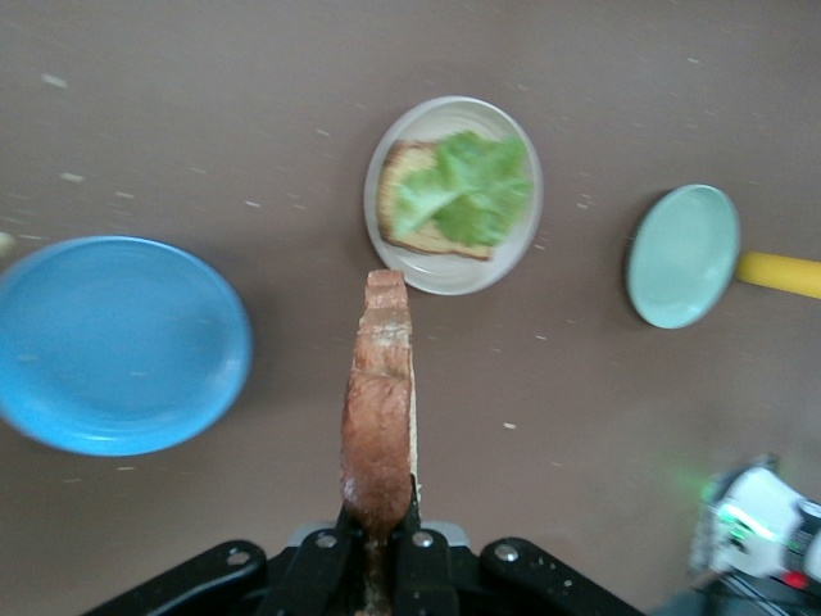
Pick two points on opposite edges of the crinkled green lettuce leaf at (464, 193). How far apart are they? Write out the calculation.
Real span ≈ 11.2 cm
Edge pixels: (458, 241), (472, 132)
Apparent span = √((472 - 458)² + (241 - 132)²) = 110 px
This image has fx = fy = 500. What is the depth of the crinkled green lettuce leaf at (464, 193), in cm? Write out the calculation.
Depth = focal length · real span / apparent span = 500 · 11.2 / 110 = 50.9 cm
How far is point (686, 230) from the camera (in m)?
0.684
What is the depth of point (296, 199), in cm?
46.8
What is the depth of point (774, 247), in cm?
79.2
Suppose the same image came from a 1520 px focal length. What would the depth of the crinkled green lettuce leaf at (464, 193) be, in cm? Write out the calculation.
Depth = focal length · real span / apparent span = 1520 · 11.2 / 110 = 154.8 cm
